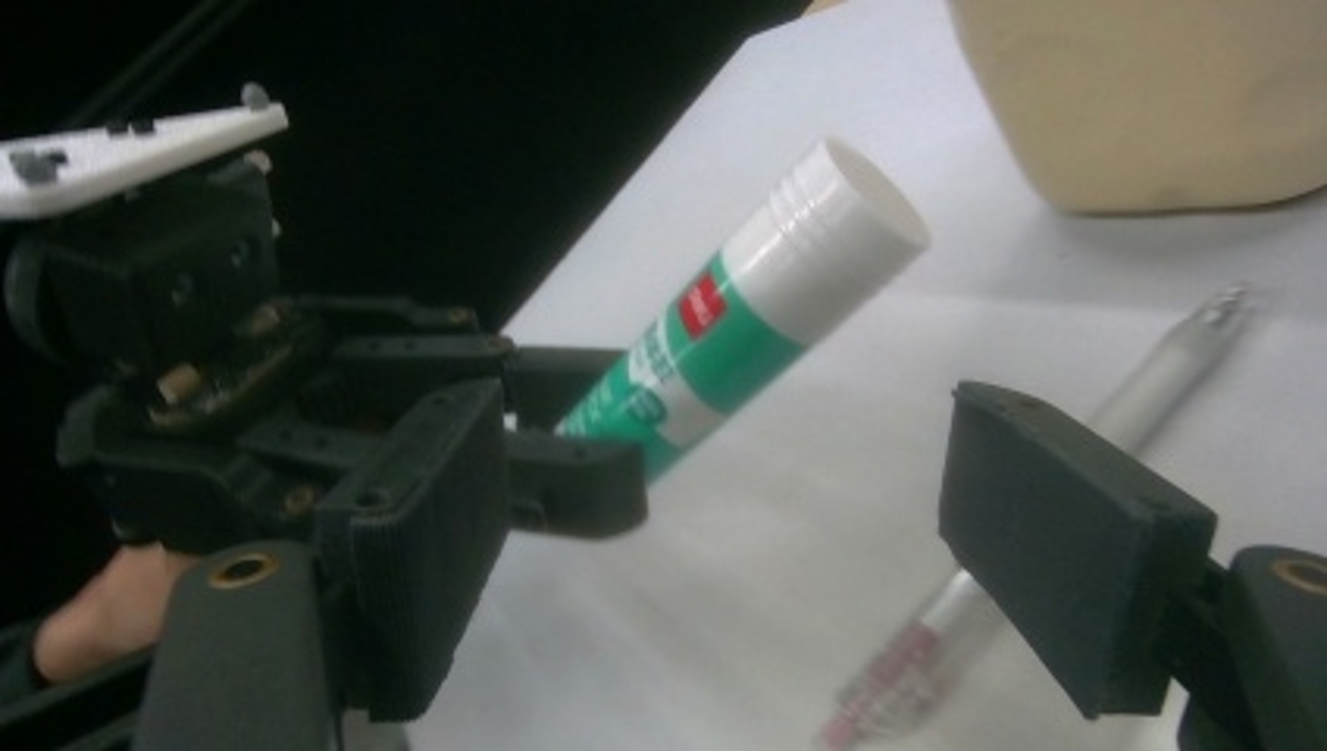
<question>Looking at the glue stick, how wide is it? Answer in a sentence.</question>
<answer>I'd estimate 0.023 metres.</answer>
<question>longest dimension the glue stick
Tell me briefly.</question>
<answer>Approximately 0.069 metres.</answer>
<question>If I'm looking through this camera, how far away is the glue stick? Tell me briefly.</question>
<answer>Estimated at 0.106 metres.</answer>
